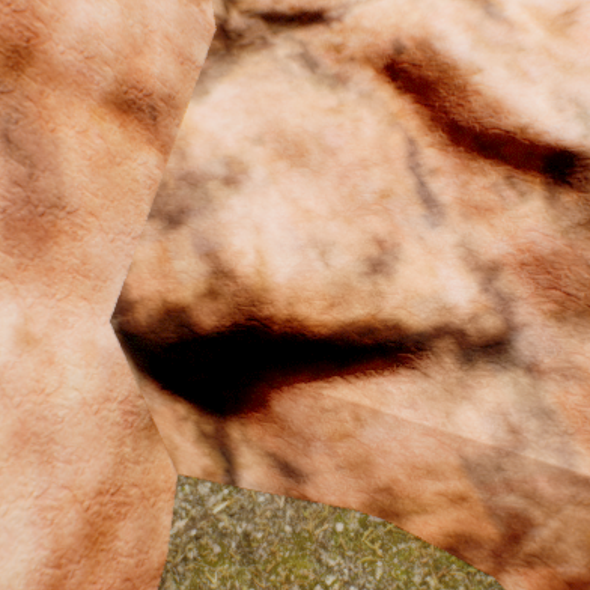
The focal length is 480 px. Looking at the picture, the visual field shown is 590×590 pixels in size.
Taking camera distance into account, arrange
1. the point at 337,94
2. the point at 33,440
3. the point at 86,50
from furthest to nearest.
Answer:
the point at 337,94 > the point at 86,50 > the point at 33,440

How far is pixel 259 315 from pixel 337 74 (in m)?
2.04

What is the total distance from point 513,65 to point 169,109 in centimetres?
241

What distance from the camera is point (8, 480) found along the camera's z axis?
98.6 inches

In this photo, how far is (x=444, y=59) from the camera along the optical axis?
3.37 m

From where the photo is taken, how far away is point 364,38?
3.75m

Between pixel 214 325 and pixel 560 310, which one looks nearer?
pixel 560 310

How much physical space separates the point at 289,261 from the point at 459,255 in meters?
1.04

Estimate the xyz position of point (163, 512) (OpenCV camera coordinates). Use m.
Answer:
(-0.82, 1.38, 3.05)

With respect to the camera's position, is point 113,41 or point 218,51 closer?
point 113,41

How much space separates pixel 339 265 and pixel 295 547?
1.69m

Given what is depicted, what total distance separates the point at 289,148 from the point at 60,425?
2.27 meters

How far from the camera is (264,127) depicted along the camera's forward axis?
3.62m

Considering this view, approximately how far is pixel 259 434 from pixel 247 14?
3485 millimetres

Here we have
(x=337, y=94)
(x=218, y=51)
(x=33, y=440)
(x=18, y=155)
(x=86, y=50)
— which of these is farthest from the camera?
(x=218, y=51)

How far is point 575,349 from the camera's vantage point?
93.3 inches

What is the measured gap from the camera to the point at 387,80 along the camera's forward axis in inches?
138

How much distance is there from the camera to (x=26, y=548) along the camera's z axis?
2.49 metres

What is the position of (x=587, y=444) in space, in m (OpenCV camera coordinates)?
(1.45, 0.74, 2.20)

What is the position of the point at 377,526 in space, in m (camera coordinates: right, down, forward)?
(0.48, 1.34, 2.66)

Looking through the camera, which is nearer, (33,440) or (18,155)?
(33,440)

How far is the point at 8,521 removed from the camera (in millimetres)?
2467

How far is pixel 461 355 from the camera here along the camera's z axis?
8.34 feet
